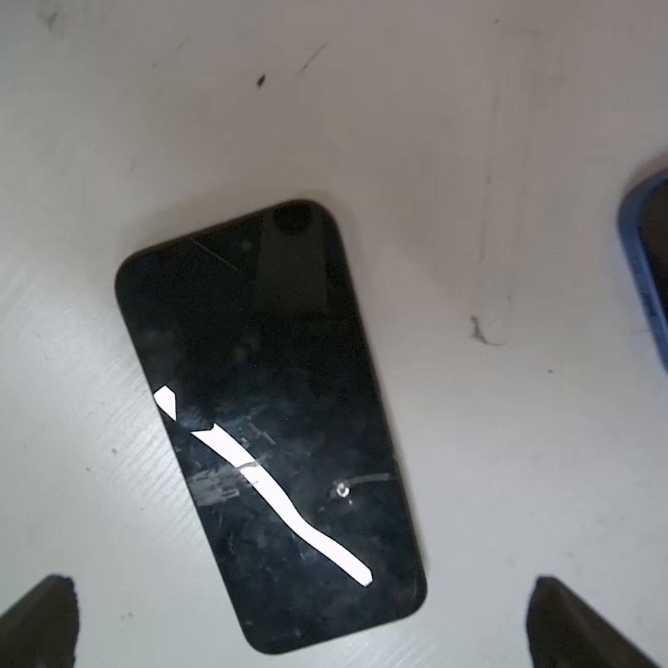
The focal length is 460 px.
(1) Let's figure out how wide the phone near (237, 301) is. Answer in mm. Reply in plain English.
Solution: The width across the phone near (237, 301) works out to 70 millimetres.
